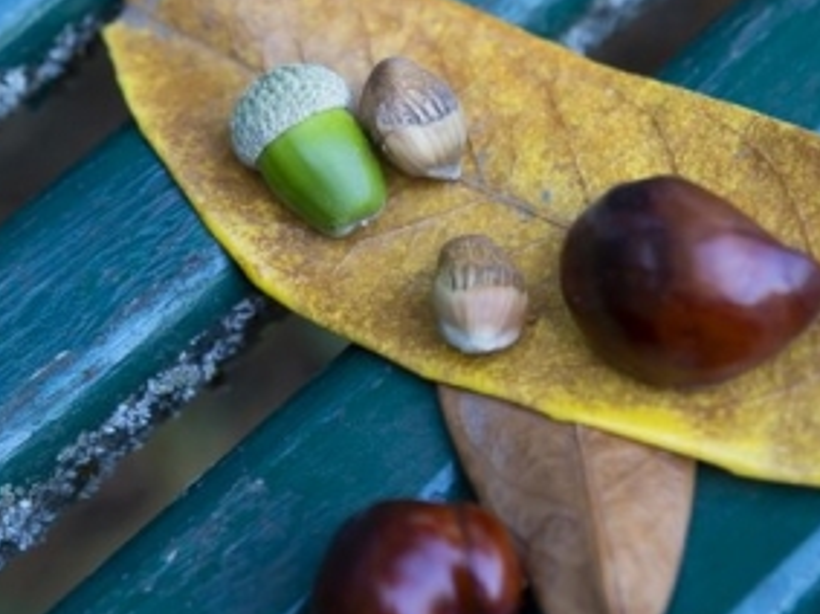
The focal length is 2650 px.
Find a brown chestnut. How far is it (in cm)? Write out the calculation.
Pixel: (685, 285)
Opposite edges: (563, 253), (815, 317)
Size in pixels = sqrt((815 - 563)^2 + (317 - 253)^2) = 260 px
Real size ≈ 3.3 cm
Distance = focal length * real size / size in pixels = 2650 * 3.3 / 260 = 33.6 cm
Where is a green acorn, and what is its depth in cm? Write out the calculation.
Pixel: (308, 149)
Opposite edges: (259, 76), (360, 227)
Size in pixels = sqrt((360 - 259)^2 + (227 - 76)^2) = 182 px
Real size ≈ 2.5 cm
Distance = focal length * real size / size in pixels = 2650 * 2.5 / 182 = 36.4 cm
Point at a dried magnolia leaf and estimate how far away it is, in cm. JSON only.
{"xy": [583, 528], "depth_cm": 33.7}
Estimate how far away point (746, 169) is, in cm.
35.9
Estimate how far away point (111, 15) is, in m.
0.396
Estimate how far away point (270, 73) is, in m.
0.369
